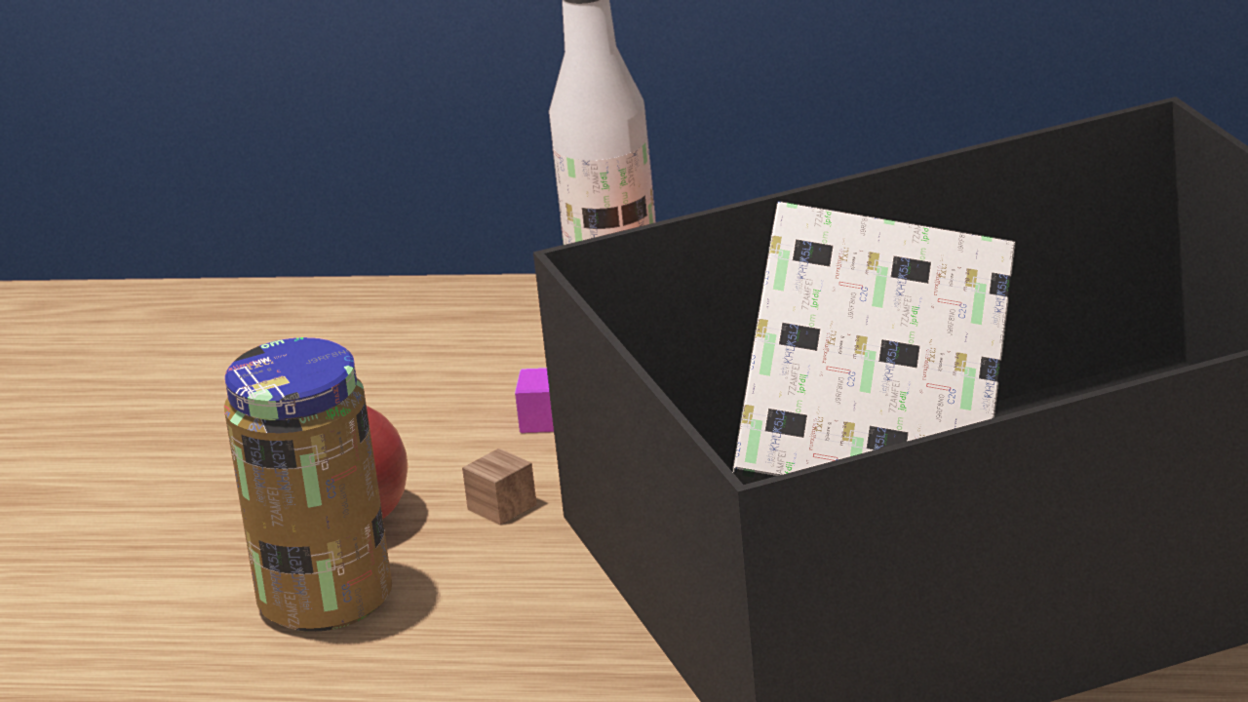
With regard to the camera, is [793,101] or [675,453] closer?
[675,453]

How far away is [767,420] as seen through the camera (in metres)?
1.655

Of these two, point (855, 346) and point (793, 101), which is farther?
point (793, 101)

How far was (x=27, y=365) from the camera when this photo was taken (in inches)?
82.82

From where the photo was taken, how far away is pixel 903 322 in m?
1.690

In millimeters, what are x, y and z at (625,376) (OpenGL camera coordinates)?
(1, -13, -1674)

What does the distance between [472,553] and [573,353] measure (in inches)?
5.97

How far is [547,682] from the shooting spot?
1.716 metres

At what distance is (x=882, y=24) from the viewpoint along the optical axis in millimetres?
2281

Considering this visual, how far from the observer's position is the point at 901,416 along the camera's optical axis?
1.661 m

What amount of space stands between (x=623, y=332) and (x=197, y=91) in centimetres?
66.9

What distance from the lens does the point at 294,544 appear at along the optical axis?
175.0 centimetres

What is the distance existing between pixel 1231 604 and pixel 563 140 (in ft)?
1.861

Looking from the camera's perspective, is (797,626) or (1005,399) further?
(1005,399)

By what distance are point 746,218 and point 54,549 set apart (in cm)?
44.8

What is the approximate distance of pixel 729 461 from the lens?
1.887 meters

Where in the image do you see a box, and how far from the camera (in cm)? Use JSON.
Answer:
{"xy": [869, 338], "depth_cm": 168.3}

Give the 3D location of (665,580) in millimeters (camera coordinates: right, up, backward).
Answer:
(22, -120, -1695)
